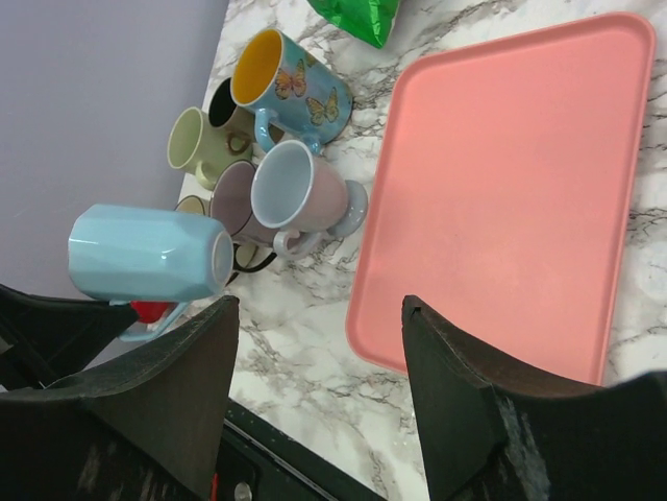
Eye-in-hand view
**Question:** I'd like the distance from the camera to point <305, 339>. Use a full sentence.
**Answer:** The image puts point <305, 339> at a depth of 459mm.

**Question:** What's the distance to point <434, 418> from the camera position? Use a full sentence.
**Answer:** In this image, the depth of point <434, 418> is roughly 100mm.

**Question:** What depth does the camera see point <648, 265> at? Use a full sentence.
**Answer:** The camera sees point <648, 265> at a depth of 271mm.

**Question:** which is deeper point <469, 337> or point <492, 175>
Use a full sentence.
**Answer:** As for point <469, 337> and point <492, 175>, the farther away is point <492, 175>.

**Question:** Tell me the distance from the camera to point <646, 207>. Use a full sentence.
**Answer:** The estimated depth of point <646, 207> from the camera is 278mm.

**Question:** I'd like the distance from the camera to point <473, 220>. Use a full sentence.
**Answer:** In camera coordinates, point <473, 220> has a depth of 354mm.

